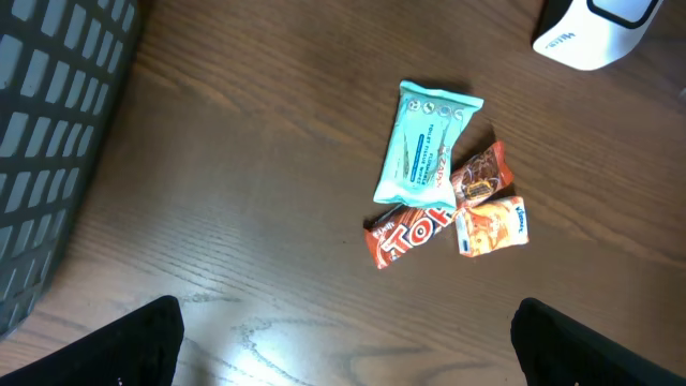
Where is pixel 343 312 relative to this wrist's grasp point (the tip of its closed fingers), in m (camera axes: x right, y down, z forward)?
(-0.001, 0.096, 0.286)

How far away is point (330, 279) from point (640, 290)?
1.342 ft

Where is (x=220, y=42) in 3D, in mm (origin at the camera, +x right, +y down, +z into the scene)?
(-123, -150, 341)

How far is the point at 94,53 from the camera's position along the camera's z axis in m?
0.266

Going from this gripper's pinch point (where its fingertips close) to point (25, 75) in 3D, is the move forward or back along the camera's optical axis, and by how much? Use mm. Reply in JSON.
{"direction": "forward", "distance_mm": 109}

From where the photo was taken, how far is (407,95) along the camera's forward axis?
13.97 inches

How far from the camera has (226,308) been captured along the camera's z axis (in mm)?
359

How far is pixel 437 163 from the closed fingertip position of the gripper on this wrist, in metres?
0.275

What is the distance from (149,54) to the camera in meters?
0.331

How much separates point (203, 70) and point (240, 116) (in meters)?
0.056

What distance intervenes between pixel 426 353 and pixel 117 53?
437mm

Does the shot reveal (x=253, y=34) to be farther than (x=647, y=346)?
No

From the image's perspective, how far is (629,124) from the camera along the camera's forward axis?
0.430 m

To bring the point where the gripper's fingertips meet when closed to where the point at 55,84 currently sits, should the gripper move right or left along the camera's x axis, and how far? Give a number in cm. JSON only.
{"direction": "left", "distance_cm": 19.5}

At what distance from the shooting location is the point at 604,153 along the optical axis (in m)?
0.426

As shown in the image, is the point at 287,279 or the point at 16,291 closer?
the point at 16,291

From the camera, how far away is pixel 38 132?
0.232 m

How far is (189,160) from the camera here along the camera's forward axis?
343 mm

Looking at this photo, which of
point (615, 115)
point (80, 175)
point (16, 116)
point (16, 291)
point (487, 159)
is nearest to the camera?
point (16, 116)

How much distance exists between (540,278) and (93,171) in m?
0.503

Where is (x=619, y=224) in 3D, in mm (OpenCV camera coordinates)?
(347, 39, 437)

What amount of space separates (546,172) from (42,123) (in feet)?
1.578

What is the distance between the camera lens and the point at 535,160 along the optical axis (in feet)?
1.346

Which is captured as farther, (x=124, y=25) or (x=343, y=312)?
(x=343, y=312)

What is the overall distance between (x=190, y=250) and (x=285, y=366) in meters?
0.160

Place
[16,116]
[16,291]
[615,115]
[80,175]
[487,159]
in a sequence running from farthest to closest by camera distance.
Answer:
[615,115]
[487,159]
[80,175]
[16,291]
[16,116]

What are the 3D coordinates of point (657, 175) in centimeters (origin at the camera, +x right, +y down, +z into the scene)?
(40.1, -2.4, 44.3)
